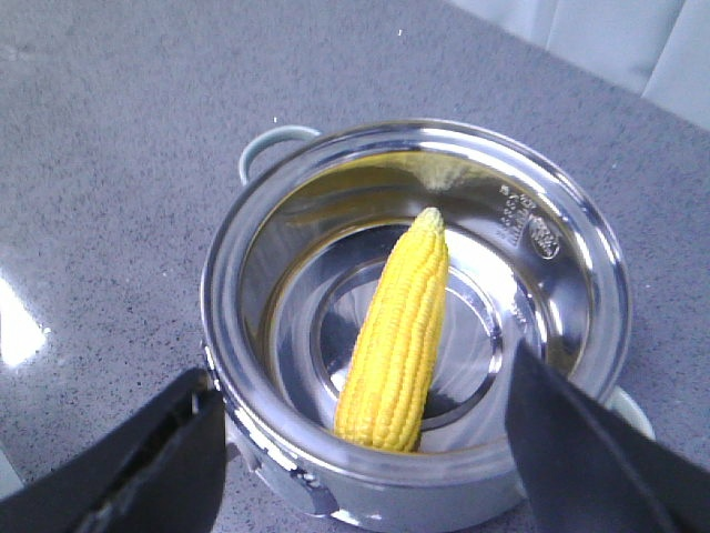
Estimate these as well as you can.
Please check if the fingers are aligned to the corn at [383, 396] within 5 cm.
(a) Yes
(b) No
(b) No
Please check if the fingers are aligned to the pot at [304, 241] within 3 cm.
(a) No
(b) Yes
(a) No
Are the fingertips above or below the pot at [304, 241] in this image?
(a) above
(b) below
(b) below
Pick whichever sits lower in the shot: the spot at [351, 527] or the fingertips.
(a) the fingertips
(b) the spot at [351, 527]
(b) the spot at [351, 527]
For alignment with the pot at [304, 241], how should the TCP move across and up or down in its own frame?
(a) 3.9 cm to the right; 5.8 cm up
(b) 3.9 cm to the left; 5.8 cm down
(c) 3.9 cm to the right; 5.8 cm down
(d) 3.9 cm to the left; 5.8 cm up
(b) 3.9 cm to the left; 5.8 cm down
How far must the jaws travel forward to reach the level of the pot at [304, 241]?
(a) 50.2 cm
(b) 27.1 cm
(b) 27.1 cm
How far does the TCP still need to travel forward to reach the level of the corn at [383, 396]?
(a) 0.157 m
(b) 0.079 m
(a) 0.157 m
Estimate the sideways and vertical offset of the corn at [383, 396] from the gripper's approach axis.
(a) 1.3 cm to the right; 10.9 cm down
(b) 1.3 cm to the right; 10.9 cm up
(a) 1.3 cm to the right; 10.9 cm down
